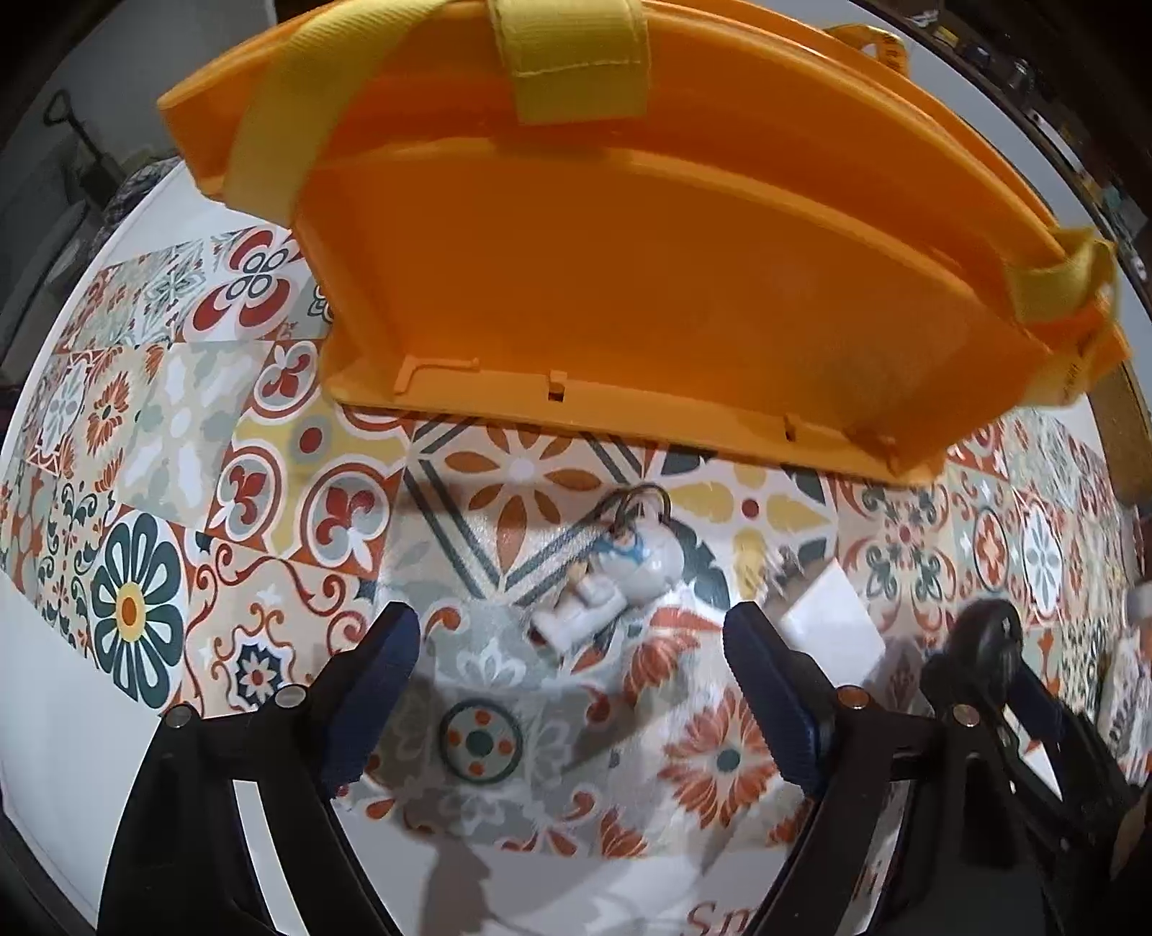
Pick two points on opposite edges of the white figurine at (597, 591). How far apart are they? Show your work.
True span ≈ 5.0 cm
Edge pixels: (541, 636), (673, 533)
Apparent span = √((673 - 541)² + (636 - 533)²) = 167 px
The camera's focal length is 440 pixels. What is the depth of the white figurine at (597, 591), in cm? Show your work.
Depth = focal length · true span / apparent span = 440 · 5.0 / 167 = 13.2 cm
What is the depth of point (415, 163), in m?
0.06
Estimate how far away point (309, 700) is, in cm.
7.0
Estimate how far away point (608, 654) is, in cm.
14.7
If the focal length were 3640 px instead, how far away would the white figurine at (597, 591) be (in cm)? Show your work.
Depth = focal length · true span / apparent span = 3640 · 5.0 / 167 = 109.0 cm
